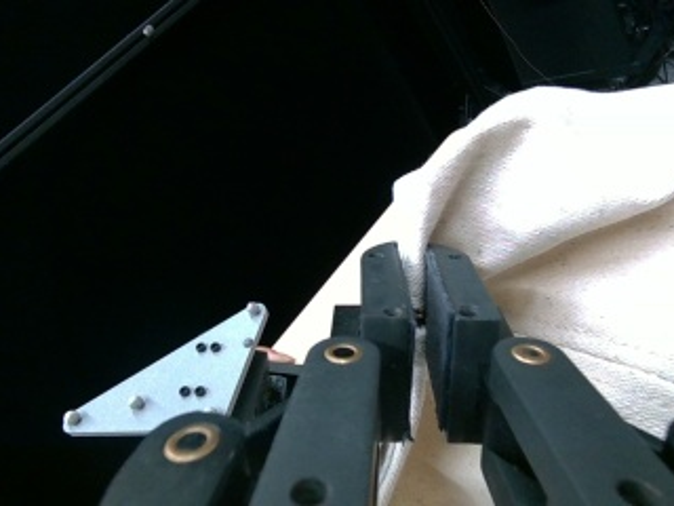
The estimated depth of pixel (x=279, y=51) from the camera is one hundred twenty centimetres.
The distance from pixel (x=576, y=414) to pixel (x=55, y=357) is one hundred twenty-nine centimetres.
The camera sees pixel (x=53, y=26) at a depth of ninety-nine centimetres.
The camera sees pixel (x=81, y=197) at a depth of one hundred eight centimetres.
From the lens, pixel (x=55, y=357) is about one hundred thirteen centimetres away.
